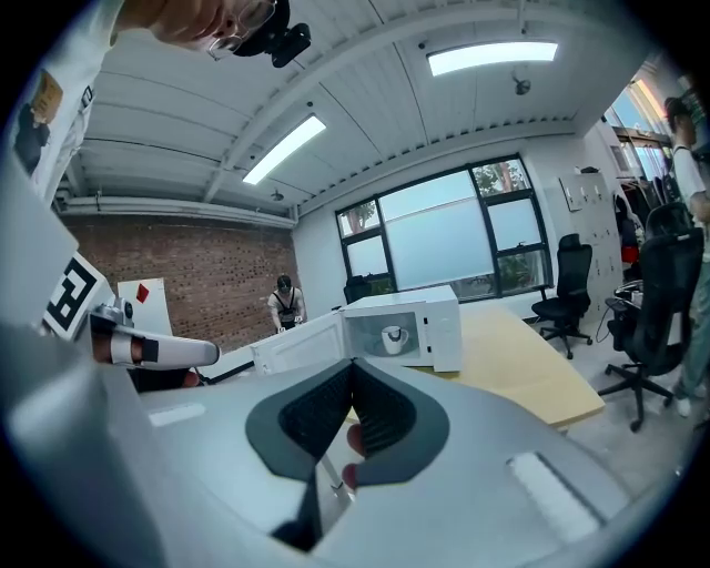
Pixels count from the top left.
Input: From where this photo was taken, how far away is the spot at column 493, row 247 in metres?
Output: 2.06 meters.
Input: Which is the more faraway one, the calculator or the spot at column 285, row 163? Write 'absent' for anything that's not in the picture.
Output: absent
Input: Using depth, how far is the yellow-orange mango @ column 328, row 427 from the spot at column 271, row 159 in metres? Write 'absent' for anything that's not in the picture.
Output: absent
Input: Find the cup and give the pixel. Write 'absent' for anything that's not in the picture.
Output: column 393, row 337
